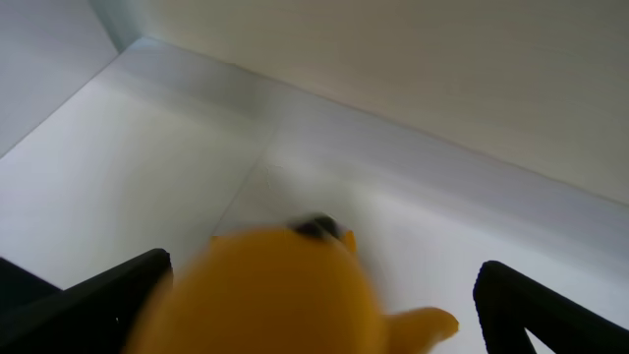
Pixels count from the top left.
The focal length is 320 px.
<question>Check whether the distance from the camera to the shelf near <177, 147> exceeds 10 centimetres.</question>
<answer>Yes.</answer>
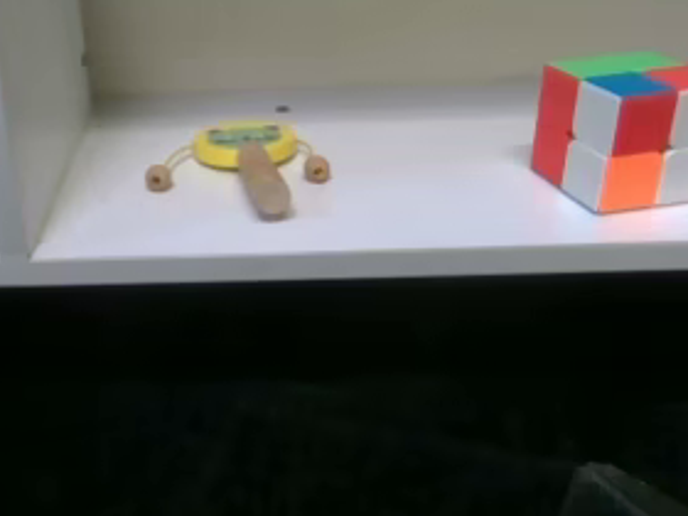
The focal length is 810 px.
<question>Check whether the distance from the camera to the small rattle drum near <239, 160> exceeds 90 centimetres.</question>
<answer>No.</answer>
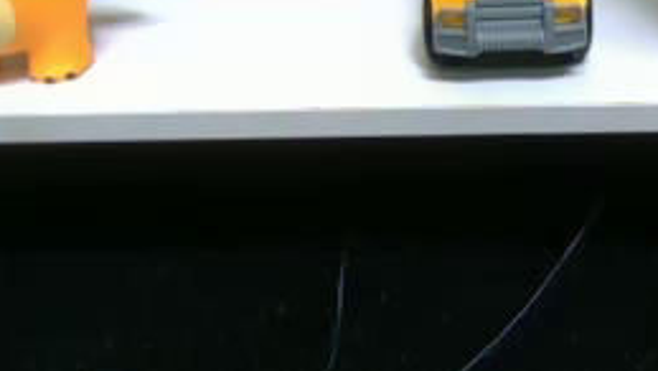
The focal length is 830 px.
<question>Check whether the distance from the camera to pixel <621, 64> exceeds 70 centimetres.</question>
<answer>No.</answer>
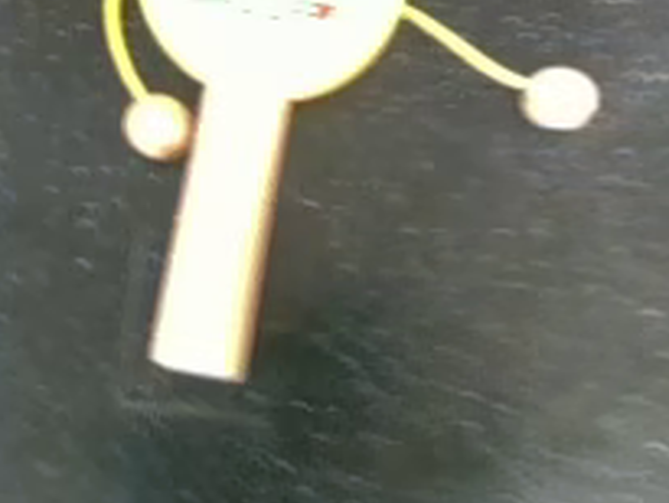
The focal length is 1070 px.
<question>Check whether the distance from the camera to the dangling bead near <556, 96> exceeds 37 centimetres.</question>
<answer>No.</answer>
